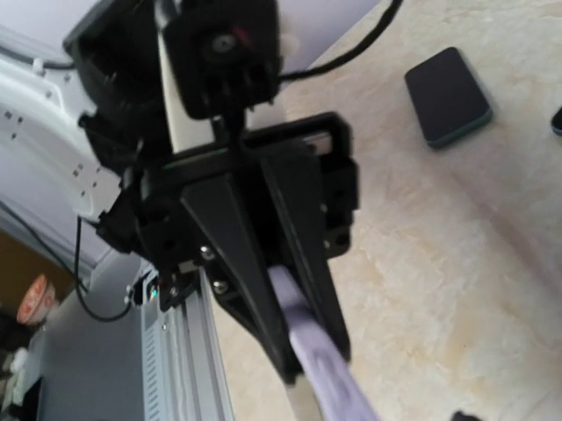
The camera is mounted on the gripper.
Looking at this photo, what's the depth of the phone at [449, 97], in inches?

17.1 in

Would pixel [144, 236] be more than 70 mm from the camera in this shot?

Yes

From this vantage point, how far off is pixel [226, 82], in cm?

14.7 cm

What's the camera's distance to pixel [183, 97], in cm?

14.6 cm

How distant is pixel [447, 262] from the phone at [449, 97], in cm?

18.7 cm

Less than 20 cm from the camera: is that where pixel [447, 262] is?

No

